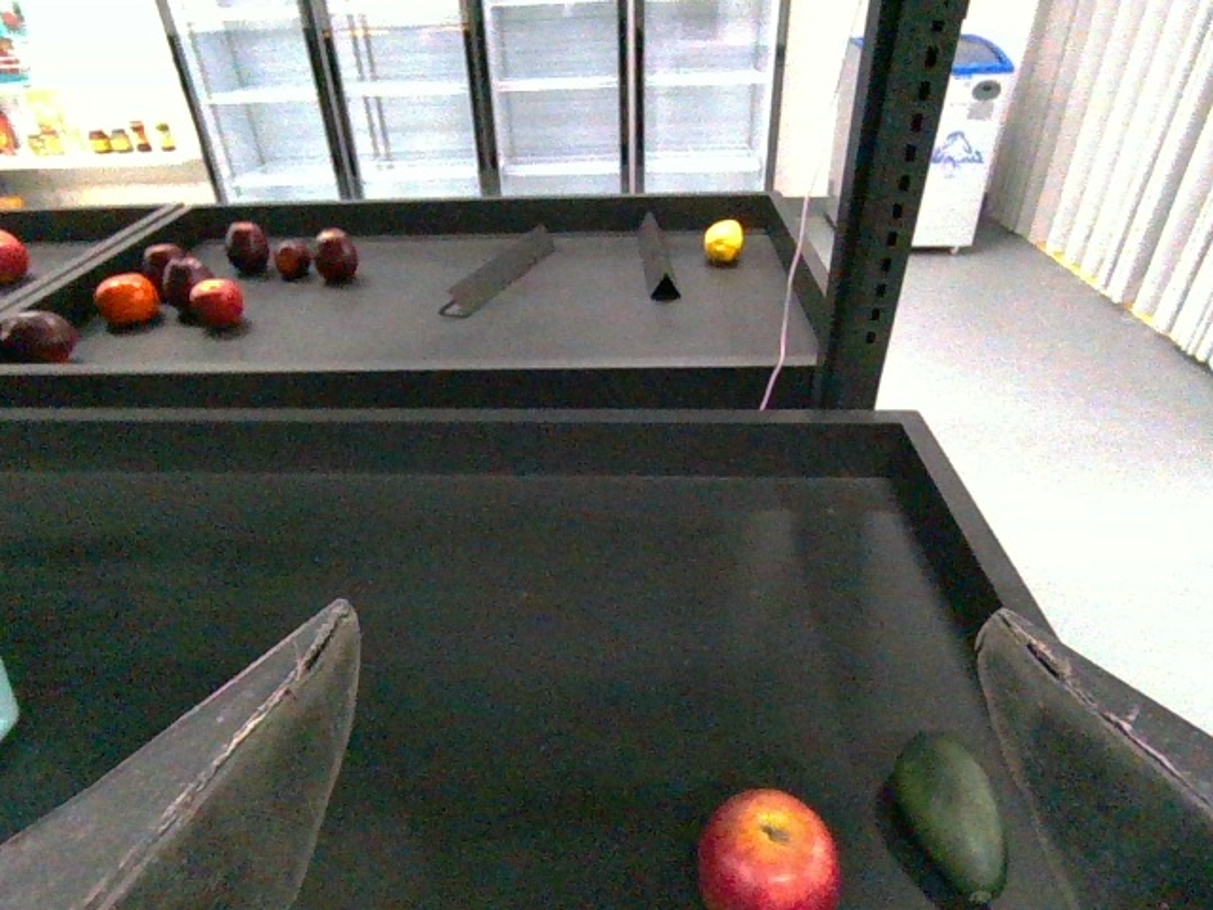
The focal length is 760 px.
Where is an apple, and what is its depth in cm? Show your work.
Location: (768, 854)
Edges: (698, 849), (836, 849)
Size in pixels = 836 - 698 = 138 px
Physical size ≈ 7.7 cm
Depth = focal length · physical size / size in pixels = 760 · 7.7 / 138 = 42.4 cm
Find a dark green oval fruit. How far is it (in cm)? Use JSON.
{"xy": [948, 812], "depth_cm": 45.0}
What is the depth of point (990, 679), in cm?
9.9
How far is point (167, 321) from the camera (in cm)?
114.6
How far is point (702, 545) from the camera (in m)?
0.727
